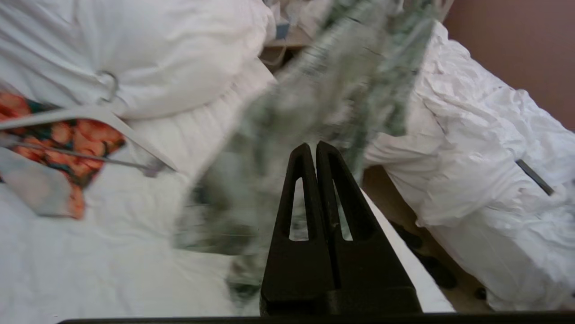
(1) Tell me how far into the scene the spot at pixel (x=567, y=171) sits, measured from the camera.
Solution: About 112.3 centimeters
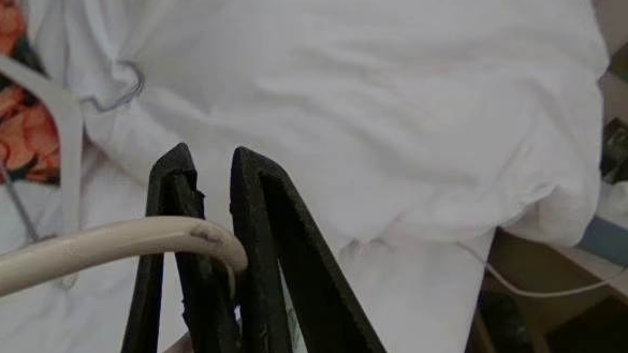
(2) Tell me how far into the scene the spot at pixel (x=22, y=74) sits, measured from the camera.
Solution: About 91.8 centimeters
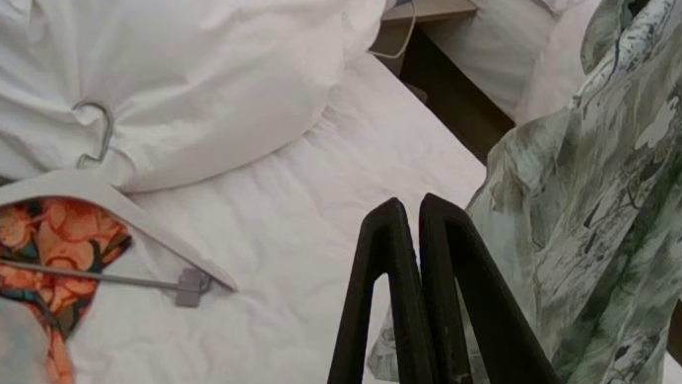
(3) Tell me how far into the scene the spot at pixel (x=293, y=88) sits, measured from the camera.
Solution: About 98.6 centimeters
